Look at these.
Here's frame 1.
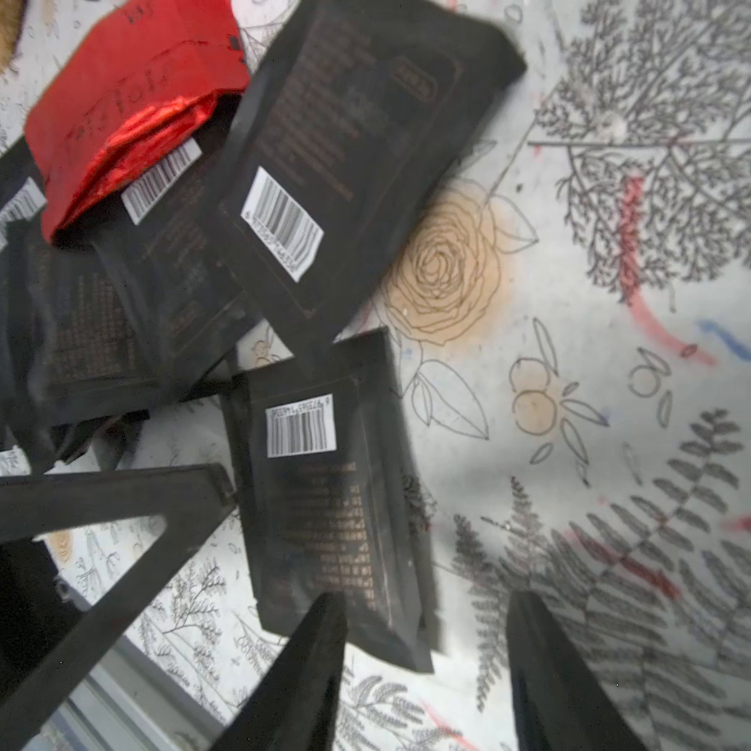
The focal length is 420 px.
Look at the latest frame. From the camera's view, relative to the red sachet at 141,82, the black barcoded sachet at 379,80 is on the right.
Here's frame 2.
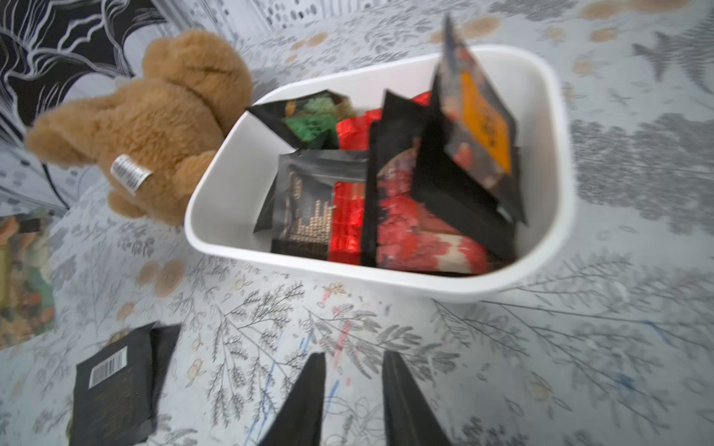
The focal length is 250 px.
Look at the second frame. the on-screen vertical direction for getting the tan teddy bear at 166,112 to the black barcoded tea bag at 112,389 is down
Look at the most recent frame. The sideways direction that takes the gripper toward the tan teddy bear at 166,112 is left.
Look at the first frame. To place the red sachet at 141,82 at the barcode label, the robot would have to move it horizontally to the right in the image.
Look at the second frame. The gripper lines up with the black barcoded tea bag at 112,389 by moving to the left.
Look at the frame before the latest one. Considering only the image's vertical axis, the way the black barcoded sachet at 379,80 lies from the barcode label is up.
